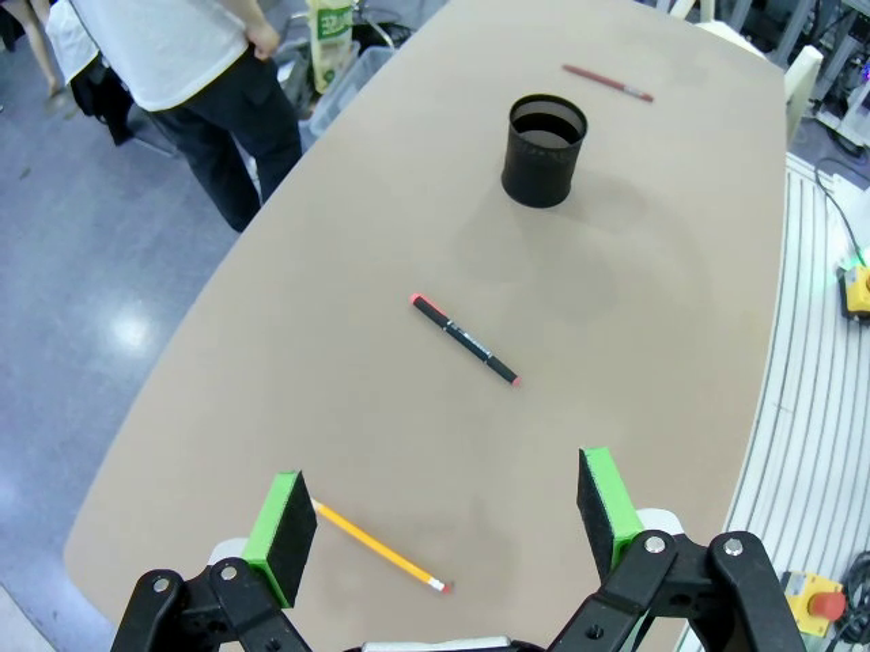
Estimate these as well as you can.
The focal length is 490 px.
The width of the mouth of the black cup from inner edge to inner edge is 7.6 cm.
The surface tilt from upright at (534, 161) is 1°.
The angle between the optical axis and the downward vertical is 23°.
